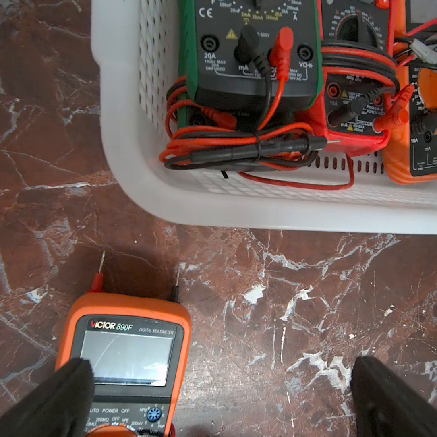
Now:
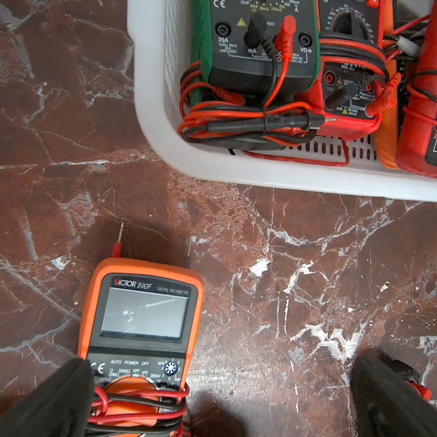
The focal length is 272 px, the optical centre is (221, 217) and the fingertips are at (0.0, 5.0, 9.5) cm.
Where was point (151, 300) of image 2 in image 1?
[132, 342]
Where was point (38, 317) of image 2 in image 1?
[13, 354]
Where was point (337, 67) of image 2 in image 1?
[341, 79]
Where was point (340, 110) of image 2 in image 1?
[345, 126]
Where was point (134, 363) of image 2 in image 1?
[113, 410]
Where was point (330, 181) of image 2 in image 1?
[328, 216]
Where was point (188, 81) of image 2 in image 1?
[175, 98]
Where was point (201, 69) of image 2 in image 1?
[187, 87]
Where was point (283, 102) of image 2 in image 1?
[280, 121]
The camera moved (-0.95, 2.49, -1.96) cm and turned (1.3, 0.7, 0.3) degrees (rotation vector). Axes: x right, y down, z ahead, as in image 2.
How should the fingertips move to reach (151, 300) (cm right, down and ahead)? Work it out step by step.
In image 1: (132, 342)
Lens distortion: small
Corrected for the turn = (132, 342) rotated by (-1.3, -0.7, -0.3) degrees = (128, 351)
Disparity in y = 351 − 300 = 51 px
Pixels from centre = 351 − 217 = 134 px
Depth = (focal length × move down − pixels from centre × move ahead) ÷ disparity = (272 × 2.49 − 134 × (-1.96)) ÷ 51 = (677.28 − (-262.64)) ÷ 51 = 939.92 ÷ 51 = 18.4 cm
Right of the camera ≈ -4.7 cm
Down from the camera ≈ 5.2 cm
From the fingertips = (right, down, depth) − fingertips = (-4.7, 5.2, 18.4) − (0.0, 5.0, 9.5) = (-4.7, 0.2, 8.9) cm
Between the fingers? no
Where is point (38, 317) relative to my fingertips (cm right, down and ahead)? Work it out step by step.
In image 1: (13, 354)
Lens distortion: small
Corrected for the turn = (13, 354) rotated by (-1.3, -0.7, -0.3) degrees = (6, 364)
Disparity in y = 364 − 317 = 47 px
Pixels from centre = 364 − 217 = 147 px
Depth = (focal length × move down − pixels from centre × move ahead) ÷ disparity = (272 × 2.49 − 147 × (-1.96)) ÷ 47 = (677.28 − (-288.12)) ÷ 47 = 965.4 ÷ 47 = 20.5 cm
Right of the camera ≈ -13.8 cm
Down from the camera ≈ 7.0 cm
From the fingertips = (right, down, depth) − fingertips = (-13.8, 7.0, 20.5) − (0.0, 5.0, 9.5) = (-13.8, 2.0, 11.0) cm
Between the fingers? no
